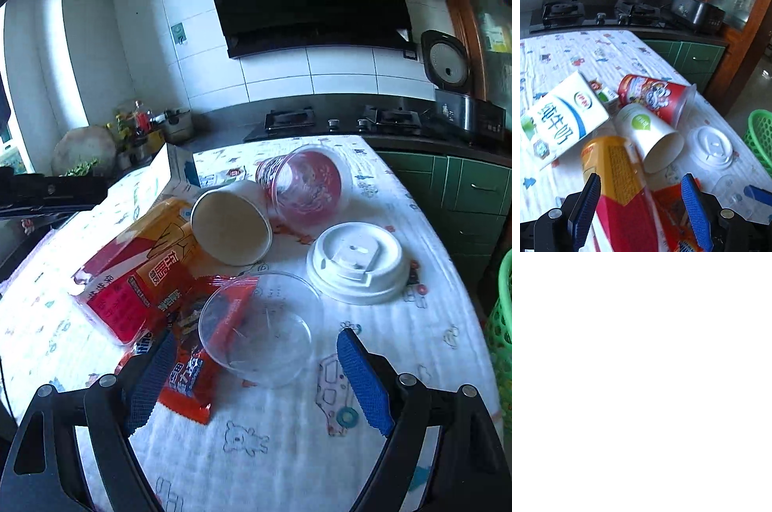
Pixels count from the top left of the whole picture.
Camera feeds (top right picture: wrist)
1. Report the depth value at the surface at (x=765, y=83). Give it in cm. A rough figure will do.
295 centimetres.
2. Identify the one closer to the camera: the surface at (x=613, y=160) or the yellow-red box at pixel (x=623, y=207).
The yellow-red box at pixel (x=623, y=207).
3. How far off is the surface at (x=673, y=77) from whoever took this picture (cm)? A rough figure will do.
45 centimetres.
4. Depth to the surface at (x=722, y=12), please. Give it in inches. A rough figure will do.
34 inches.
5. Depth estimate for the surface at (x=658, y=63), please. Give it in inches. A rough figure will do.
19 inches.
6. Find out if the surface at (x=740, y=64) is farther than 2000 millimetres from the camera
No.
